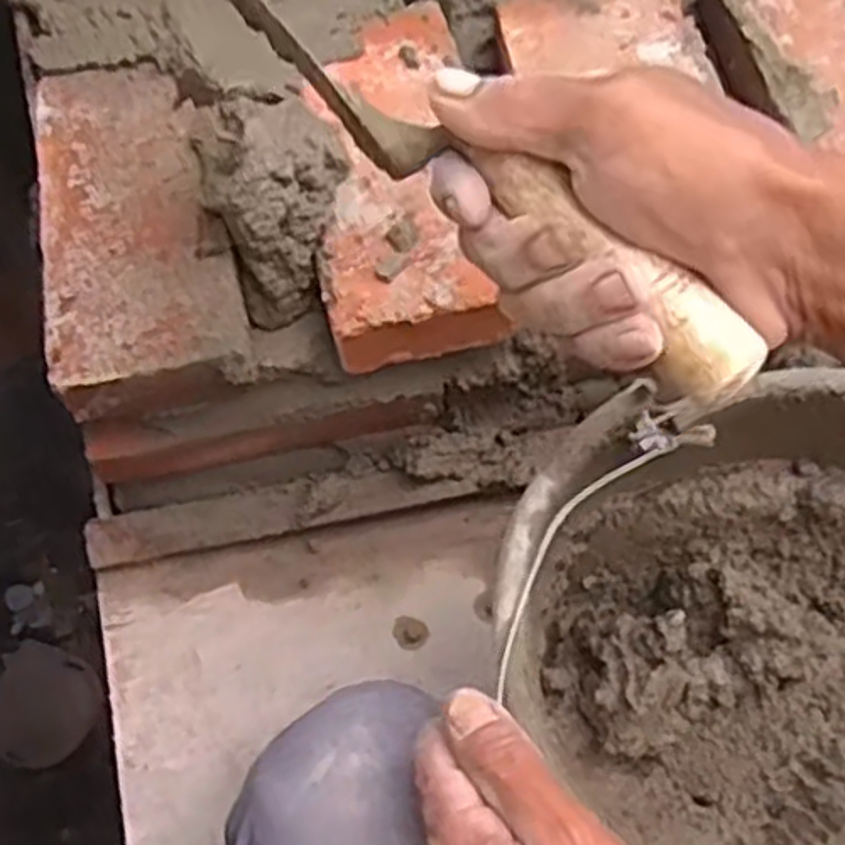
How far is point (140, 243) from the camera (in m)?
0.514
